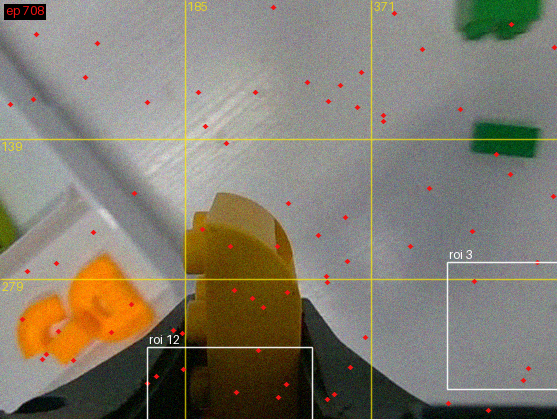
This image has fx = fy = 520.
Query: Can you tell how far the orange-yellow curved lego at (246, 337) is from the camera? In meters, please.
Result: 0.107 m
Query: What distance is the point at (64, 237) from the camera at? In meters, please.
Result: 0.304 m
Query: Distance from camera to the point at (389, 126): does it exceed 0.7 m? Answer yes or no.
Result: no
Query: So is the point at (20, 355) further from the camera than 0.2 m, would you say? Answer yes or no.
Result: yes
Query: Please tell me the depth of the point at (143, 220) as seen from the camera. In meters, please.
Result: 0.292 m
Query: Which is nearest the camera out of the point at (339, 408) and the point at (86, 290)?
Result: the point at (339, 408)
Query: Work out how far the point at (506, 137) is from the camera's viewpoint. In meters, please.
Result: 0.275 m
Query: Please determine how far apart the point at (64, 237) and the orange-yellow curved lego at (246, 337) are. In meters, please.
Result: 0.231 m
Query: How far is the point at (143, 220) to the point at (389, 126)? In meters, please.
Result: 0.144 m
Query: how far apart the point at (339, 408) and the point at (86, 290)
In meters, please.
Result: 0.261 m
